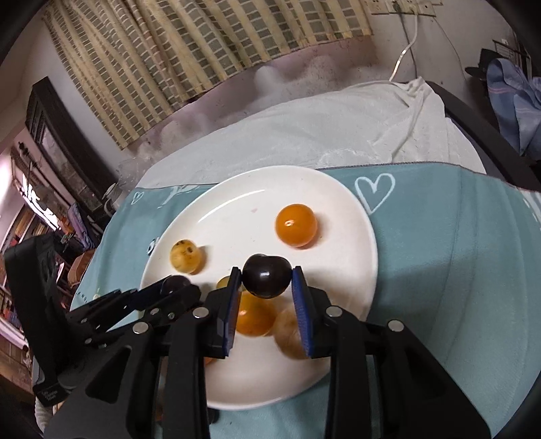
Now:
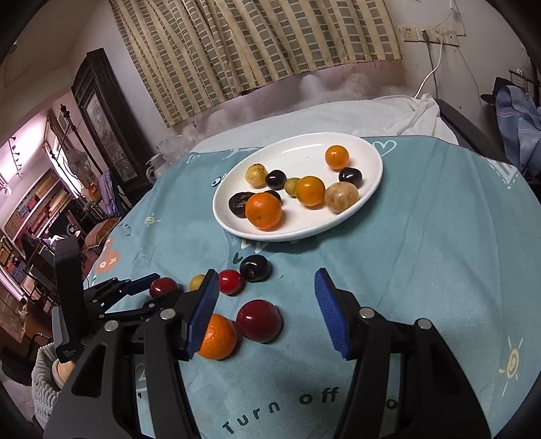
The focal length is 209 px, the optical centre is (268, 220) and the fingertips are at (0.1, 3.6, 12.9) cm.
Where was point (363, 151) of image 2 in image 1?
[340, 208]
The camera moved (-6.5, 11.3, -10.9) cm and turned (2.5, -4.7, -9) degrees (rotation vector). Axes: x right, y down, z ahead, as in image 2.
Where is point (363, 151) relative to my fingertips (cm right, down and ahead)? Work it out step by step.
In image 1: (340, 208)
Lens distortion: too large to triangulate
Depth ≈ 28.0 cm
Right of the camera ≈ 14.5 cm
Down from the camera ≈ -10.5 cm
Offset = (right, down, depth) - fingertips = (14.5, -10.5, 28.0) - (0.1, 3.6, 12.9) = (14.4, -14.1, 15.1) cm
Would closing now pinch that exact spot? no
